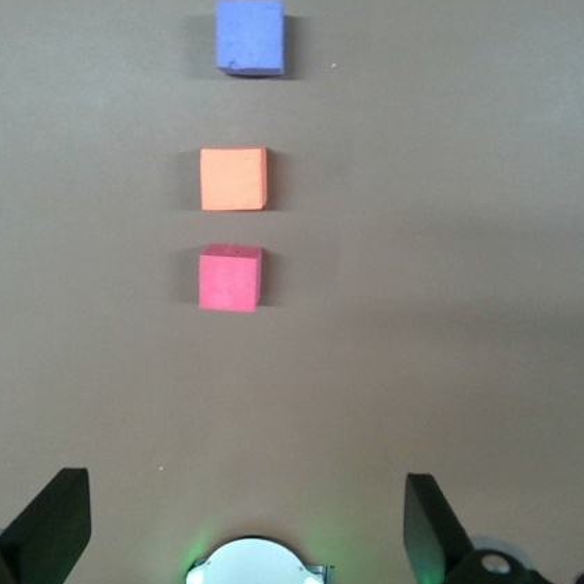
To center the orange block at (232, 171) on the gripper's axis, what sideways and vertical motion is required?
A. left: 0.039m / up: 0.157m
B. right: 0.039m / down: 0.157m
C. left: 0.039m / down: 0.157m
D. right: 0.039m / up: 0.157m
A
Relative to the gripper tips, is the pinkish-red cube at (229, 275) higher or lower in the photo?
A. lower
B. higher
B
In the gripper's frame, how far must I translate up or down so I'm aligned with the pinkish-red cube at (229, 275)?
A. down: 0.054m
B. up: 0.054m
B
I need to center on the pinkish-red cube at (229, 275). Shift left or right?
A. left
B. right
A
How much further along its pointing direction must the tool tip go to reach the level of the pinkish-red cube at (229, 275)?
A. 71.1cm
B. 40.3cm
B
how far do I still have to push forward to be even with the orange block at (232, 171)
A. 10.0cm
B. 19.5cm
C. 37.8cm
C
